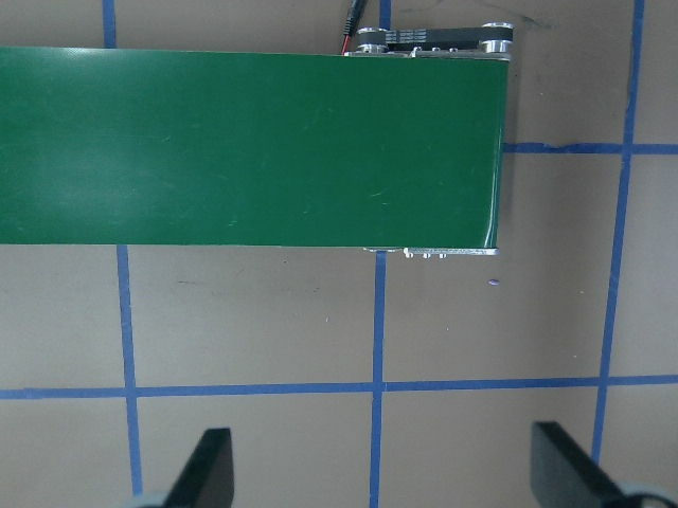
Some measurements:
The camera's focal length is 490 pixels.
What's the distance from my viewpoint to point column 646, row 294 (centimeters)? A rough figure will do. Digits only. 50
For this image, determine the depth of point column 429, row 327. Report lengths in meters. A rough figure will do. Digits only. 0.49
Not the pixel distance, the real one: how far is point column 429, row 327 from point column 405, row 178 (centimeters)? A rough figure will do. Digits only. 17
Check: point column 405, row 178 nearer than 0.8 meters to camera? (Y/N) Y.
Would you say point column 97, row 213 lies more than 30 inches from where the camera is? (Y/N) N.
